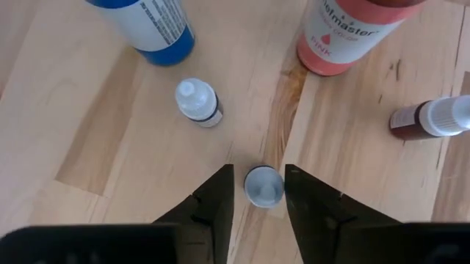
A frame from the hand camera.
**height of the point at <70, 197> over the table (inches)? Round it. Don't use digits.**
Zero inches.

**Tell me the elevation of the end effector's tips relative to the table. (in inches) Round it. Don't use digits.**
One inch.

